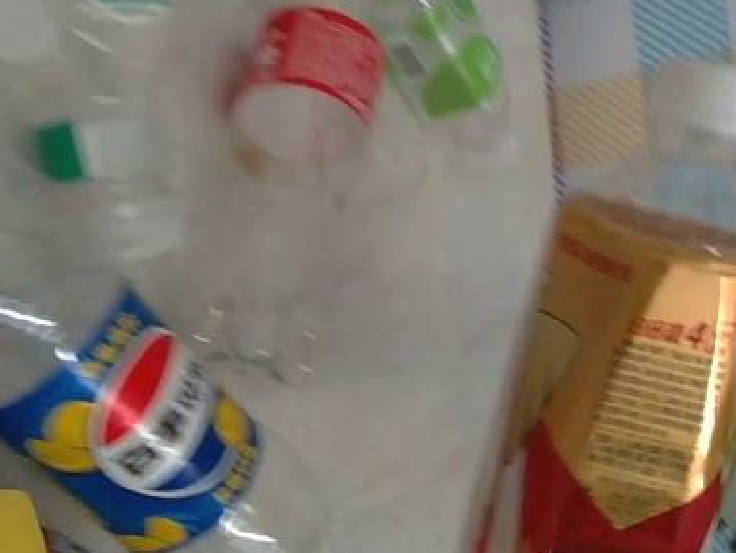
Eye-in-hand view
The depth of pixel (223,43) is 35.5 cm.
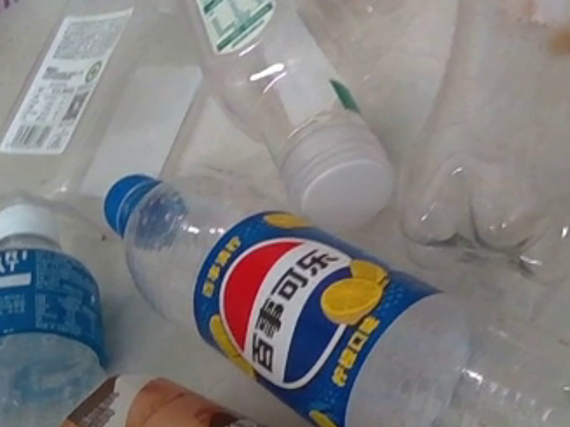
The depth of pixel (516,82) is 20.5 cm.
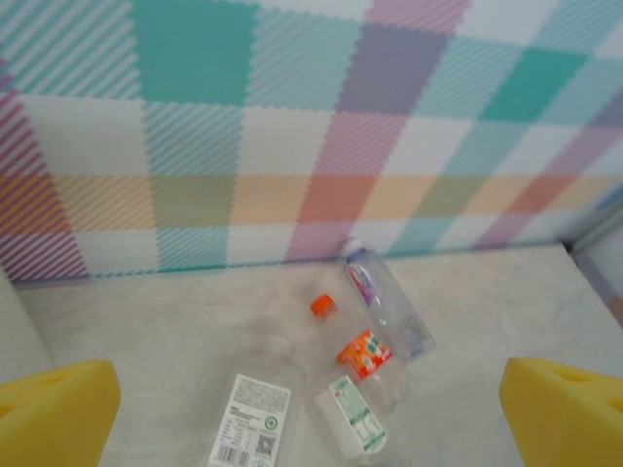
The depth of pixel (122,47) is 28.2 cm.
